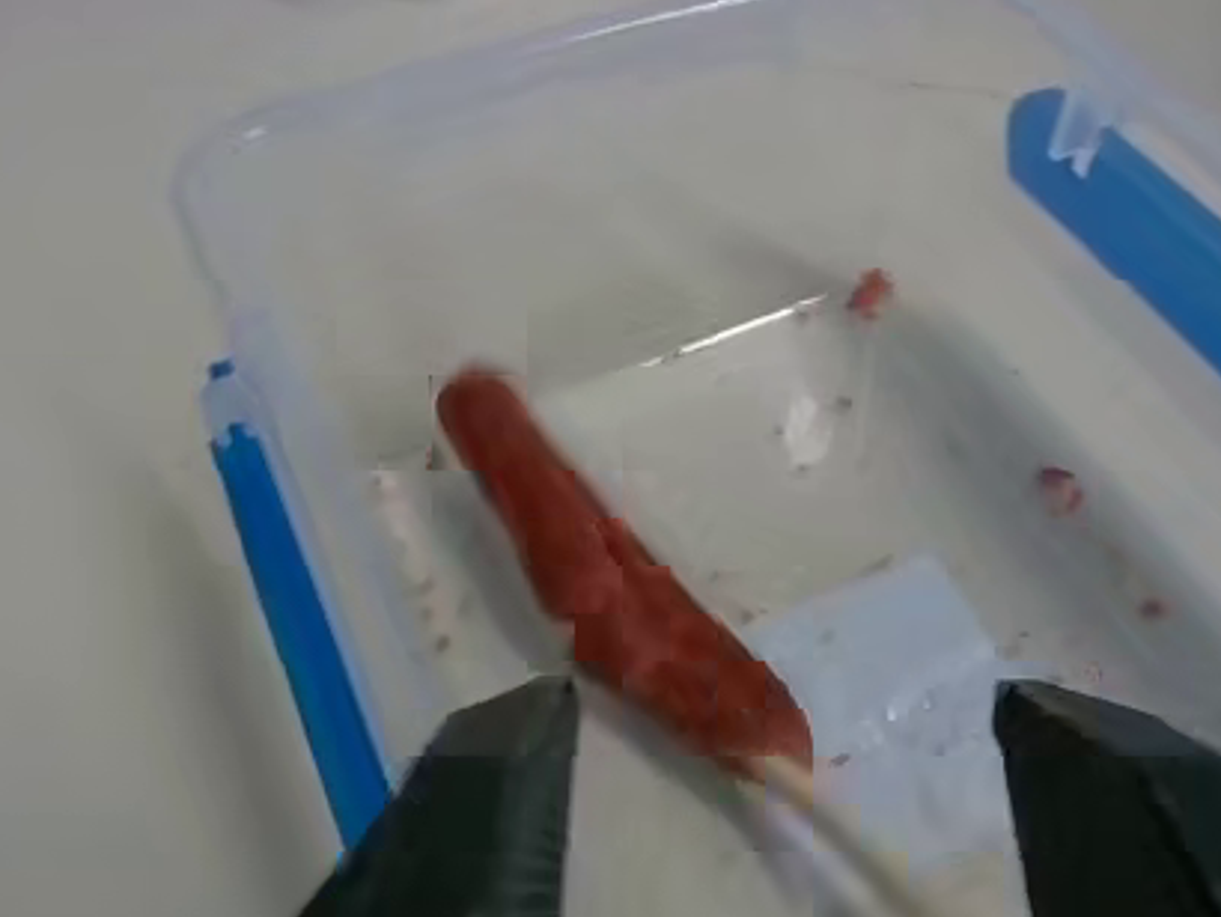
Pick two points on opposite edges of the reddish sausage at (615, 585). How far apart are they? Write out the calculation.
Actual size ~ 1.9 cm
Edges: (567, 630), (650, 554)
Size in the image = sqrt((650 - 567)**2 + (630 - 554)**2) = 113 px
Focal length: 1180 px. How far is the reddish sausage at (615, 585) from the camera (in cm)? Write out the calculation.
Distance = focal length * actual size / size in the image = 1180 * 1.9 / 113 = 19.8 cm
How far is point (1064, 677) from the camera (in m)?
0.19
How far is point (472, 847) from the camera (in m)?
0.07
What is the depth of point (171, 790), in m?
0.19
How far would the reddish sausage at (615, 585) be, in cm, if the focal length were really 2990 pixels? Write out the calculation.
Distance = focal length * actual size / size in the image = 2990 * 1.9 / 113 = 50.3 cm
